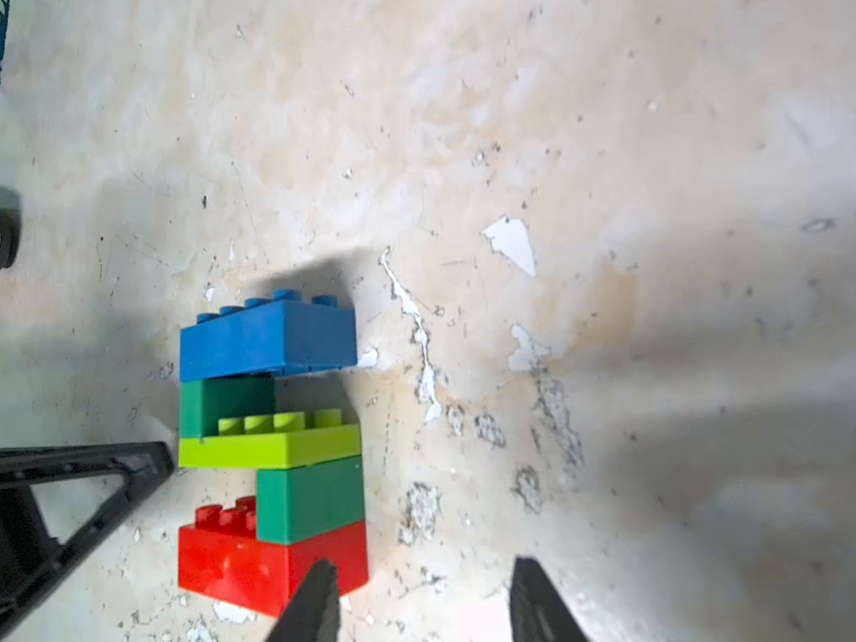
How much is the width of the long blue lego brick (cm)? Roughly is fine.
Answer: 2
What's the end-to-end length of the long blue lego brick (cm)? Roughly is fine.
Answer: 6
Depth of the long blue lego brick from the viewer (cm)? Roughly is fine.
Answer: 15
